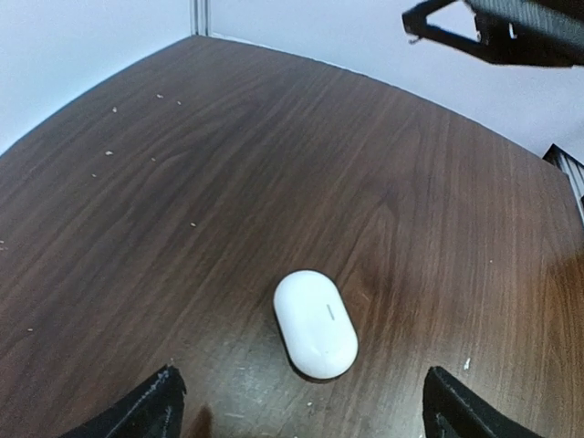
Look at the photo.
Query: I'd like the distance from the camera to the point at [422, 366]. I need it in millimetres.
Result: approximately 175 millimetres
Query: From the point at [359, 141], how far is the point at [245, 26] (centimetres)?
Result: approximately 39.1 centimetres
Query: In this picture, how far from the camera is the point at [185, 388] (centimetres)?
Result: approximately 15.2 centimetres
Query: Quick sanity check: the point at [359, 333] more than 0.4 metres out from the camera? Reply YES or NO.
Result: NO
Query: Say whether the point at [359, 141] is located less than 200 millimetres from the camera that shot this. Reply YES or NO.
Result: NO
